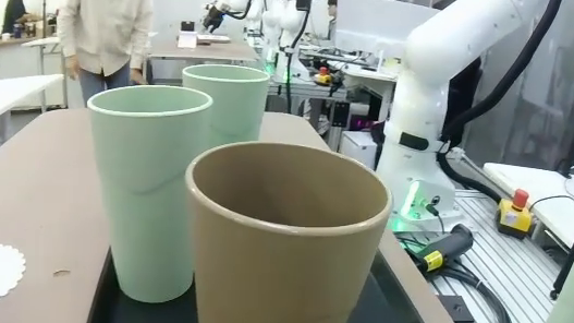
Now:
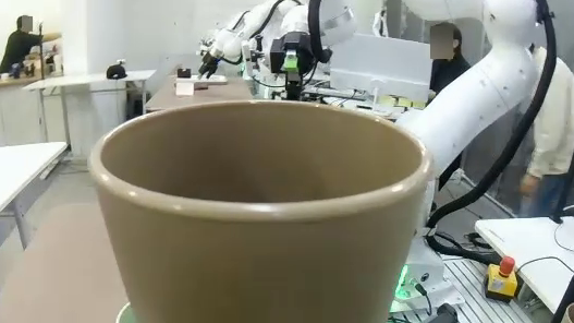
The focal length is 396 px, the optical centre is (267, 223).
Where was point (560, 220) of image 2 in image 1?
[568, 176]
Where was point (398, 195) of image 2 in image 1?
moved
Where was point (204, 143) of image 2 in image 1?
moved
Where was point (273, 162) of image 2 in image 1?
moved
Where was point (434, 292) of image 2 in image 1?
[445, 218]
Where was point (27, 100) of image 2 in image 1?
[27, 58]
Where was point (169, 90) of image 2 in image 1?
[171, 42]
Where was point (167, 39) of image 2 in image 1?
[170, 7]
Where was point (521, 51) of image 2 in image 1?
out of view
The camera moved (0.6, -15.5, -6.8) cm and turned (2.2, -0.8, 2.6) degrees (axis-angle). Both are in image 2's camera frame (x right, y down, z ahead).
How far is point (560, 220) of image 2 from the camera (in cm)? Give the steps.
In image 1: (568, 176)
Lens distortion: too large to triangulate
Estimated depth ~ 109.9 cm
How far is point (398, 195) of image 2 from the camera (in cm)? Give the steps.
In image 1: it moved, so can't triangulate
Estimated depth ~ 6.3 cm
